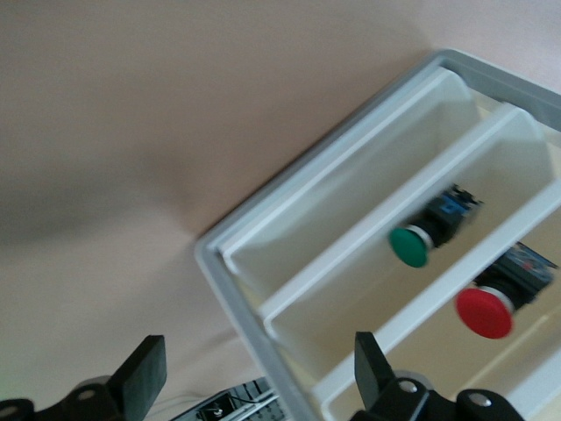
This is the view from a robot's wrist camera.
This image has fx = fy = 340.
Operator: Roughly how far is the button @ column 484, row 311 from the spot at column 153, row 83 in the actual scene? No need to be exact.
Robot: 259 millimeters.
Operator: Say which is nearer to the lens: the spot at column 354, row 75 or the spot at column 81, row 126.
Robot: The spot at column 81, row 126.
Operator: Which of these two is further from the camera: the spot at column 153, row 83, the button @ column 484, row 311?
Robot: The button @ column 484, row 311.
